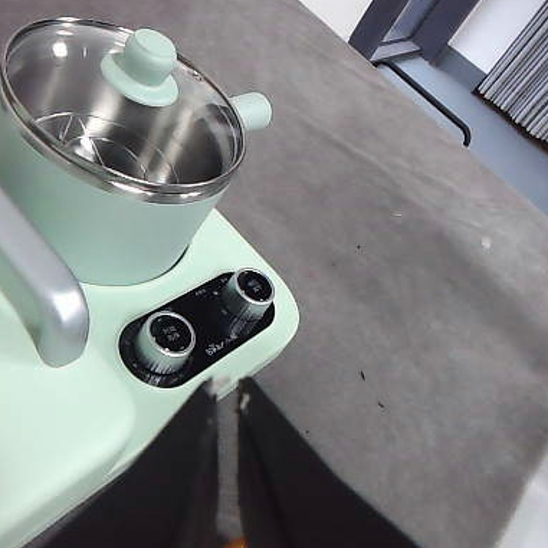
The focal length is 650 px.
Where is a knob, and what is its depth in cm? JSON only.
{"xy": [164, 343], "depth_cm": 38.2}
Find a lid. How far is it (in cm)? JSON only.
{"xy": [97, 107], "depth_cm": 47.0}
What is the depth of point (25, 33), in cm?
40.5
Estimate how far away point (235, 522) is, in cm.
41.0
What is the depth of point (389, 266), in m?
0.668
